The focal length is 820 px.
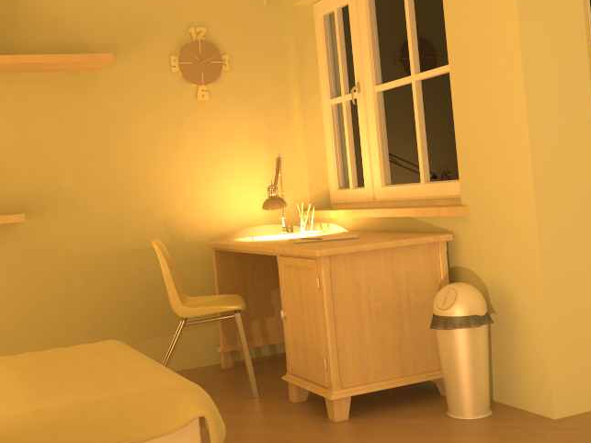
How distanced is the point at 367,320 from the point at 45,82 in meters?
2.20

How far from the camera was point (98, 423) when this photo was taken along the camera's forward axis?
89.5 inches

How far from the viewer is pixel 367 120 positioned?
4.55 meters

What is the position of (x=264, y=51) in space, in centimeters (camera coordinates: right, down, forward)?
(-19, -104, 491)

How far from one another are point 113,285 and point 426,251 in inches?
71.7

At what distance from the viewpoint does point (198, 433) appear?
2437mm

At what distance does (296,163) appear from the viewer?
5.01 metres

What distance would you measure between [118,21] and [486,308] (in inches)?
102

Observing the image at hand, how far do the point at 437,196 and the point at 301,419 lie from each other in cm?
127

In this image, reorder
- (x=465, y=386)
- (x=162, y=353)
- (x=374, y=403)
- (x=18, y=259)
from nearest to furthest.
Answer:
(x=465, y=386) < (x=374, y=403) < (x=18, y=259) < (x=162, y=353)

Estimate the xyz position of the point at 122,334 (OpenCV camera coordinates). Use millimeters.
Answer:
(-966, 629, 4540)

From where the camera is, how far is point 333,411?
3453mm

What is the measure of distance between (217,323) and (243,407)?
41.5 inches

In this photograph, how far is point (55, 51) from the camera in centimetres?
437

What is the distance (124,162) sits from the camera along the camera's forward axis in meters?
4.54

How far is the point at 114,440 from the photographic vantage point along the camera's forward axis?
2.28m

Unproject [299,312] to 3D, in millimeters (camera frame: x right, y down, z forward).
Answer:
(15, 402, 3656)

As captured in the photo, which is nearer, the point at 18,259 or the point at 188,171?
the point at 18,259

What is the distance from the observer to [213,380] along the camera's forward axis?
4.36 m

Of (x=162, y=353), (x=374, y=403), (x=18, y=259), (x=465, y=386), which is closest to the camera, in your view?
(x=465, y=386)

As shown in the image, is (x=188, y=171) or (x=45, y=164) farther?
(x=188, y=171)

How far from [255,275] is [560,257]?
75.4 inches

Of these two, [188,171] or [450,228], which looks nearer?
[450,228]
